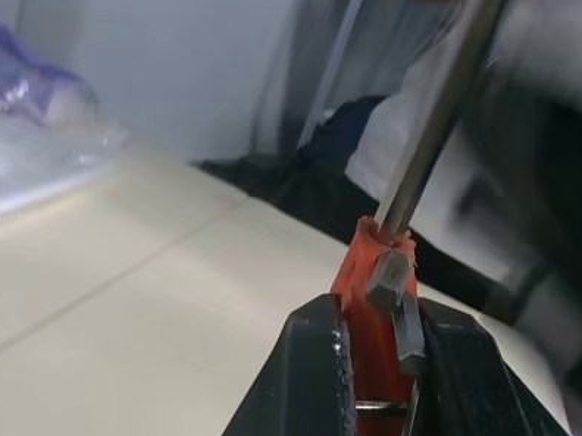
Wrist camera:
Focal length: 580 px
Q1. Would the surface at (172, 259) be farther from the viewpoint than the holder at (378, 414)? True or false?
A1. true

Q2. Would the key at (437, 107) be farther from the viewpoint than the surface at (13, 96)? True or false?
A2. false

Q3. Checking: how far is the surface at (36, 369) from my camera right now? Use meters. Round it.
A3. 0.32m from the camera.

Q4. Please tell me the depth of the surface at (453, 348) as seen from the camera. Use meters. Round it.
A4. 0.07m from the camera.

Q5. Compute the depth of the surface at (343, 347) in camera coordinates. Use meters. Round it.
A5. 0.07m.

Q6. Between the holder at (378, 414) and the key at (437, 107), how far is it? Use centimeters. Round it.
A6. Just about 4cm.

